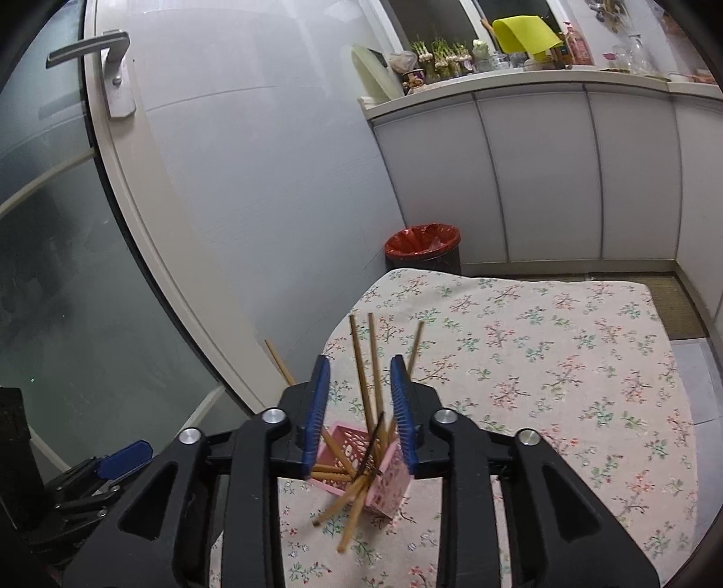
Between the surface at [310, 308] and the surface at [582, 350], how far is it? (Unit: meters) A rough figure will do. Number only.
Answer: 0.58
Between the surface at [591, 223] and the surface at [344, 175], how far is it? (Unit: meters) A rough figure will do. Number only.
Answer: 0.88
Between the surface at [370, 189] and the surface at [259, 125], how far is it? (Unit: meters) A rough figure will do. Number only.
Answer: 0.46
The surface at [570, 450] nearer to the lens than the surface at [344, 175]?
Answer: yes
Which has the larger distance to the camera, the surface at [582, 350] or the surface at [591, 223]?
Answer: surface at [591, 223]
